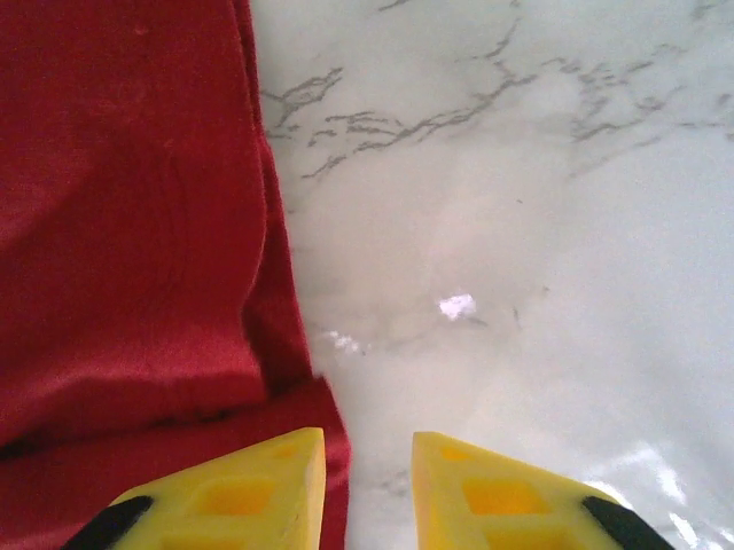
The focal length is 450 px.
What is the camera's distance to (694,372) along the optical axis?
0.448ft

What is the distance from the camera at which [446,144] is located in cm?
10.1

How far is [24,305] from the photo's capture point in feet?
0.31

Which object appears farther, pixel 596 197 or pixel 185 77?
pixel 596 197

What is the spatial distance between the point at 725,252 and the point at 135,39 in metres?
0.15

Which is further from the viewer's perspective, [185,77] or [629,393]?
[629,393]

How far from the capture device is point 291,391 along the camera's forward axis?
114 mm

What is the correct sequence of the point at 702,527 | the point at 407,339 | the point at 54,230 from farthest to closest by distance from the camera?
the point at 702,527 > the point at 407,339 > the point at 54,230

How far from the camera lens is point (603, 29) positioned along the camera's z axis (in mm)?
97

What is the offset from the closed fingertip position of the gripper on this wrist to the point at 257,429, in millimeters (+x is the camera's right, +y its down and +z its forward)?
(-27, 0, 14)

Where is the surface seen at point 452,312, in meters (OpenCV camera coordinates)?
(0.022, 0.009, 0.117)

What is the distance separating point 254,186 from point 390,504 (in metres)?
0.10

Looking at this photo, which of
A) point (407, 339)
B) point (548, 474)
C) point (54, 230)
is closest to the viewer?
point (548, 474)

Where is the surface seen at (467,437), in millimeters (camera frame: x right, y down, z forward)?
(30, 47, 132)

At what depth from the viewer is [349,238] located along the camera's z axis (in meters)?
0.11

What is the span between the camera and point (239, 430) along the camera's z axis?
10.7cm

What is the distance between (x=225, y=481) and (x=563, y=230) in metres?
0.09

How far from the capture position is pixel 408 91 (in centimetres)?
9.6

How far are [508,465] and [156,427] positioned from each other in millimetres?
82

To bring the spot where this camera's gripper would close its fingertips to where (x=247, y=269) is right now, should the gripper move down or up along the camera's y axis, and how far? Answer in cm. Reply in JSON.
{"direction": "up", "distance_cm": 3.8}

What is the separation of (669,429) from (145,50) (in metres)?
0.18

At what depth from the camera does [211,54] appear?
8.5cm

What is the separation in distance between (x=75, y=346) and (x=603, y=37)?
0.13m

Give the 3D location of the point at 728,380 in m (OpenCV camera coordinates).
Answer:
(0.113, 0.032, 0.140)

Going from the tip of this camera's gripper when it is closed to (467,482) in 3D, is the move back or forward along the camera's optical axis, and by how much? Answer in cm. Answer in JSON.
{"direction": "back", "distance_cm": 2.4}

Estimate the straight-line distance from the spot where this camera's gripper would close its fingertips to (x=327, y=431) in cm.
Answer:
1.9
